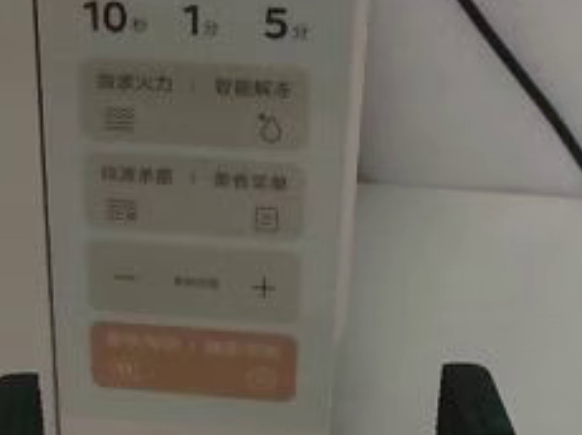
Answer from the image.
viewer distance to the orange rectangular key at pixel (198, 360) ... 27.6 cm
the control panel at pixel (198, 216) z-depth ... 25.9 cm
